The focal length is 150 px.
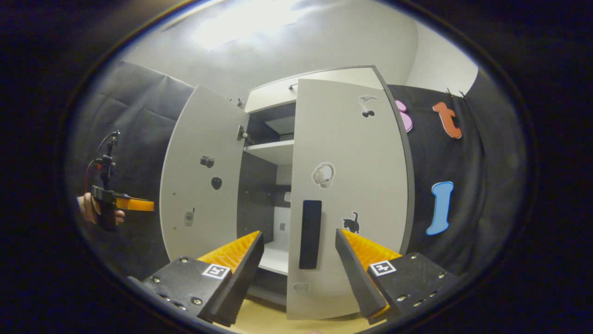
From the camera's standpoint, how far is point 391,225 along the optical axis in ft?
0.869

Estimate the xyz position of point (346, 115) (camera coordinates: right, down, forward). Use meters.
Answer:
(0.107, -0.134, 0.288)

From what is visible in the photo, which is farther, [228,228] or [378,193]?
[228,228]

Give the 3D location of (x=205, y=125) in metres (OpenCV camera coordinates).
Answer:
(-0.247, -0.137, 0.330)

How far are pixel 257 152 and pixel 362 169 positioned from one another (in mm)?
380

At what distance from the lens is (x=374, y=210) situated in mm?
269

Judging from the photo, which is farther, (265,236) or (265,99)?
(265,236)

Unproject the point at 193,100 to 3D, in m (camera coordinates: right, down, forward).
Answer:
(-0.271, -0.206, 0.276)

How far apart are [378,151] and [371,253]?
25.8cm

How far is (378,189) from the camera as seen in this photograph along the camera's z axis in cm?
27.6

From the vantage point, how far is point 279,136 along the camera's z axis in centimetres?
75.2

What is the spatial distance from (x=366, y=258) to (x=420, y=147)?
2.478 feet

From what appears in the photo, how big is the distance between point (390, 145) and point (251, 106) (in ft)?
1.636

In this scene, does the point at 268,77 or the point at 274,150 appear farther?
the point at 268,77

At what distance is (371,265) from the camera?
2.72 inches

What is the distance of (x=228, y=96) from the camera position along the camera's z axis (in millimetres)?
1187

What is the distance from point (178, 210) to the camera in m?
0.247

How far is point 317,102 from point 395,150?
0.713 feet

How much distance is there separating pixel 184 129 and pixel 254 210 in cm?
41.6

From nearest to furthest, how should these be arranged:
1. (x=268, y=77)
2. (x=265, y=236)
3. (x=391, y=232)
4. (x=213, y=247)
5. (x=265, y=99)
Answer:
1. (x=391, y=232)
2. (x=213, y=247)
3. (x=265, y=99)
4. (x=265, y=236)
5. (x=268, y=77)

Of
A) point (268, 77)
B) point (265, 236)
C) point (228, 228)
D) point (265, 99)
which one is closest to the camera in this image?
point (228, 228)

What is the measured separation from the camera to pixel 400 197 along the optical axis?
0.274 metres

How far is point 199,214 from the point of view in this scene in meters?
0.304
